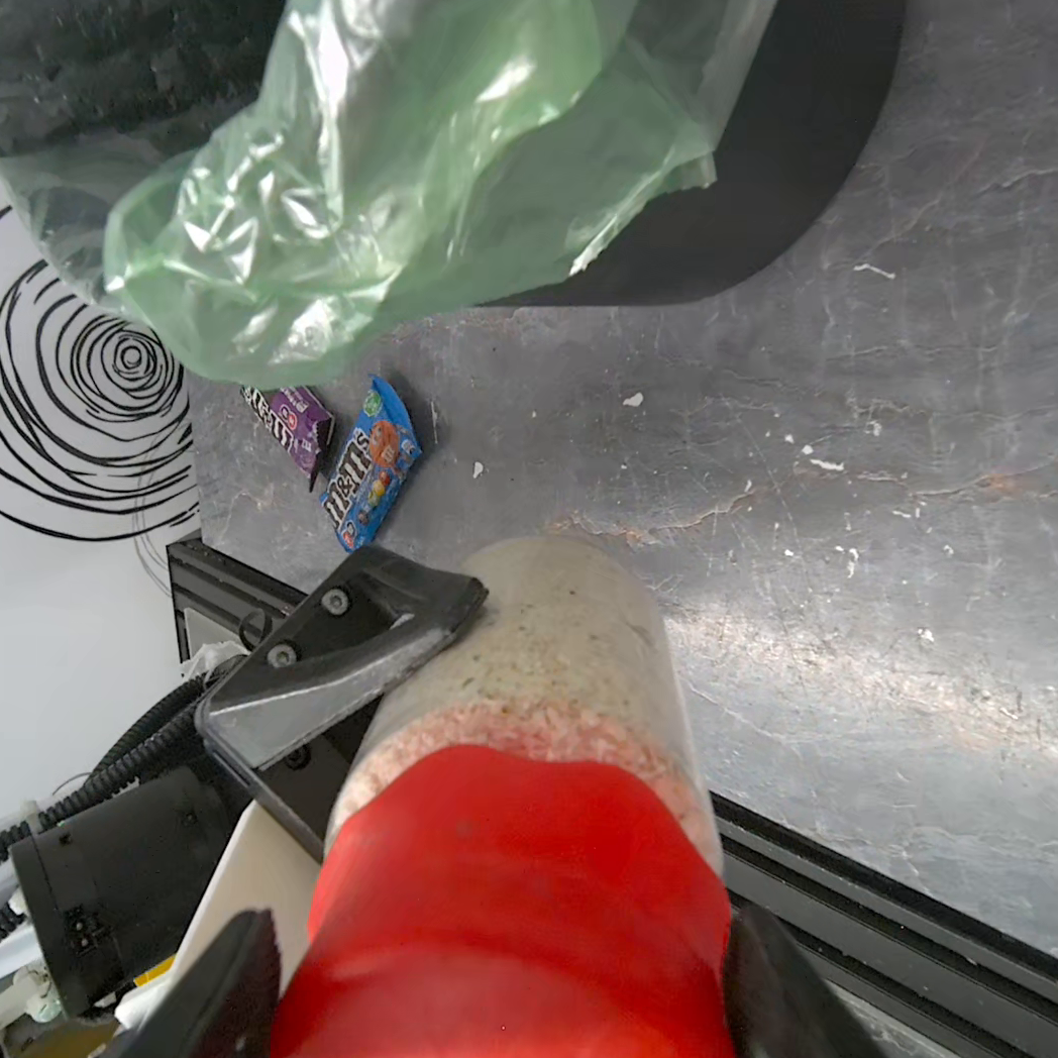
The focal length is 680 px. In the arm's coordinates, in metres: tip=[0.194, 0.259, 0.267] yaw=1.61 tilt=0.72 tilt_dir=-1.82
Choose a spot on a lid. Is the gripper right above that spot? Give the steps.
Lid: pixel (497, 932)
Going straight down, the gripper lands at: (505, 946)
Gap right in the image ≈ 0.008 m
Gap up in the image ≈ 0.014 m
Image right, in the arm's axes = (cos(yaw), sin(yaw)) = (cos(1.61), sin(1.61)) = (-0.039, 0.999)
Image up, in the arm's axes = (-sin(yaw), cos(yaw)) = (-0.999, -0.039)
Move = gap right * image right + gap up * image up = 0.008 * (-0.039, 0.999) + 0.014 * (-0.999, -0.039) = (-0.014, 0.007) m
Goal = tip + move = (0.194, 0.259) + (-0.014, 0.007) = (0.180, 0.266) m
Length of the move = sqrt((-0.014)^2 + 0.007^2) = 0.016 m
Lined up (within 0.02 m)? 0.016 < 0.02, so yes
